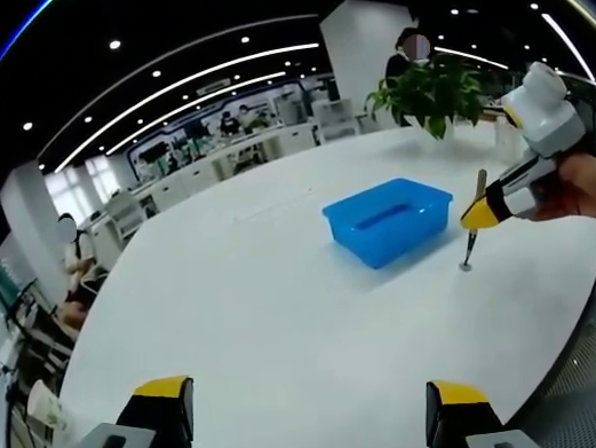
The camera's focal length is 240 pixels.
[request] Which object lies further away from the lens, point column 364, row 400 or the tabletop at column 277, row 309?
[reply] The tabletop at column 277, row 309
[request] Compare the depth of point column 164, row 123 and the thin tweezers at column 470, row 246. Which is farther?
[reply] Point column 164, row 123
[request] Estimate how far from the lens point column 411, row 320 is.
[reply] 211 mm
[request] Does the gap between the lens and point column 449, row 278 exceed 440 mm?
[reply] No
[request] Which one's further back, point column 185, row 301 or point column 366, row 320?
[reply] Point column 185, row 301
